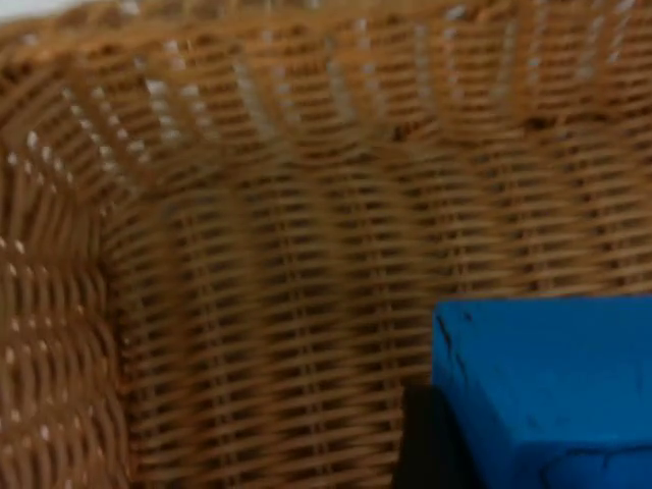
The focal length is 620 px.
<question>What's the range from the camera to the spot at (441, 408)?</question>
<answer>It's 0.102 m away.</answer>
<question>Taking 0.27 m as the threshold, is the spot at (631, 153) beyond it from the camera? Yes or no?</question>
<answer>No</answer>
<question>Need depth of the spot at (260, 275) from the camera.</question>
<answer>Roughly 0.191 m.</answer>
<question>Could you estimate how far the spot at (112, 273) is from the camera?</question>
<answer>I'd estimate 0.192 m.</answer>
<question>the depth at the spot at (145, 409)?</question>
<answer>It's roughly 0.182 m from the lens.</answer>
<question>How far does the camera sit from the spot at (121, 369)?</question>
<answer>Its depth is about 0.187 m.</answer>
